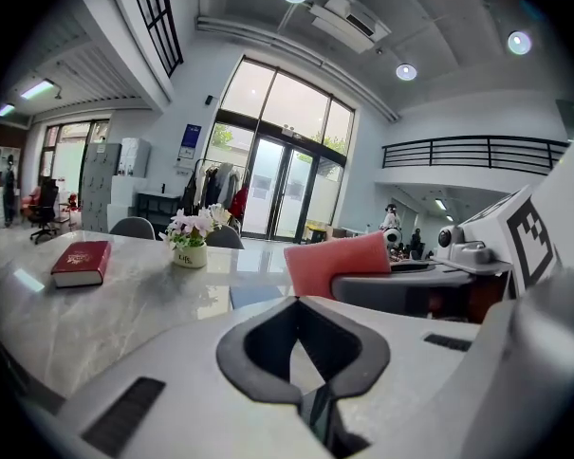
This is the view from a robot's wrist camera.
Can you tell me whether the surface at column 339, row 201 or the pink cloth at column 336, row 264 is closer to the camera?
the pink cloth at column 336, row 264
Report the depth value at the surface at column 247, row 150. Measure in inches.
117.5 inches
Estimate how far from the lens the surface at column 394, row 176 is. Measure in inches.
135.2 inches
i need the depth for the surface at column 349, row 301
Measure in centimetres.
10.3 centimetres
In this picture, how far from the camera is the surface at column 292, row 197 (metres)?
3.603 metres
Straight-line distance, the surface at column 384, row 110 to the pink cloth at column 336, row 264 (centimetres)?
580.9 centimetres
